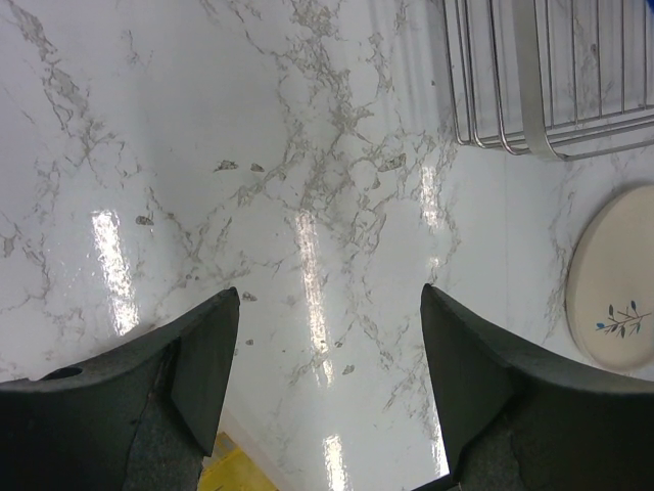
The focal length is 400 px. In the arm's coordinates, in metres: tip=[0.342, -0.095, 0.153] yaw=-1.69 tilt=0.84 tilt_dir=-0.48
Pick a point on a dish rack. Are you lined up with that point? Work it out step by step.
Dish rack: pixel (550, 77)
Spot straight below the gripper: (258, 253)
Offset right in the image ~ 0.265 m
Offset up in the image ~ 0.147 m
Image right, in the arm's axes = (cos(yaw), sin(yaw)) = (cos(-1.69), sin(-1.69)) = (-0.119, -0.993)
Image up, in the arm's axes = (-sin(yaw), cos(yaw)) = (0.993, -0.119)
Move = offset right * image right + offset up * image up = 0.265 * (-0.119, -0.993) + 0.147 * (0.993, -0.119) = (0.114, -0.281) m
Target = tip + move = (0.342, -0.095) + (0.114, -0.281) = (0.456, -0.376) m
Length of the move = sqrt(0.114**2 + (-0.281)**2) = 0.303 m
Lined up (within 0.02 m)? 0.303 >= 0.02, so no
